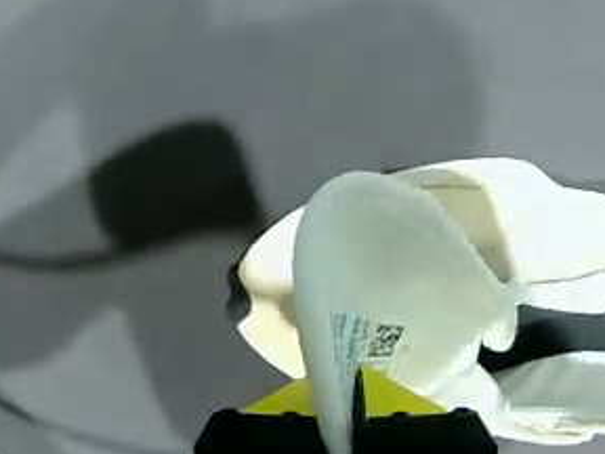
The picture puts the surface at (x=9, y=76) at a depth of 26.6 centimeters.
Measured from the camera, the surface at (x=61, y=158) is 25.6 centimeters away.
From the surface at (x=61, y=158) to the surface at (x=28, y=202) it is 4.5 centimeters.
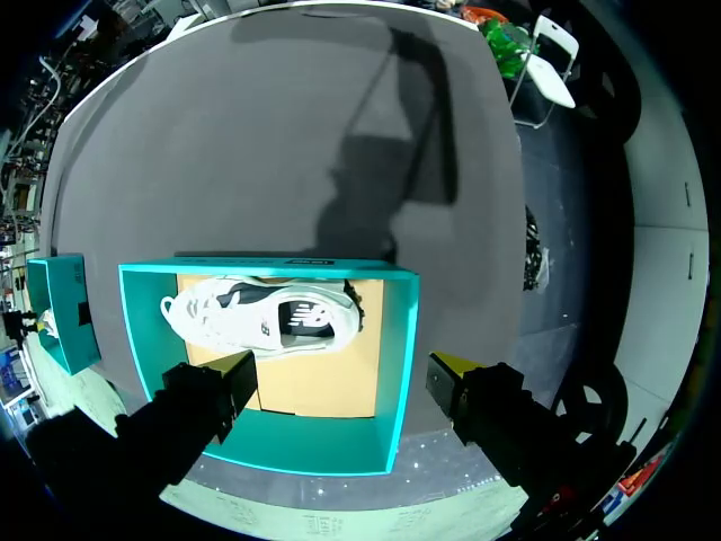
The picture puts the surface at (x=180, y=177) at a depth of 32.6 centimeters.
Measured from the camera, the surface at (x=473, y=291) is 37.0 centimeters away.
From the surface at (x=286, y=400) to the surface at (x=180, y=177) it is 44.6 centimeters.
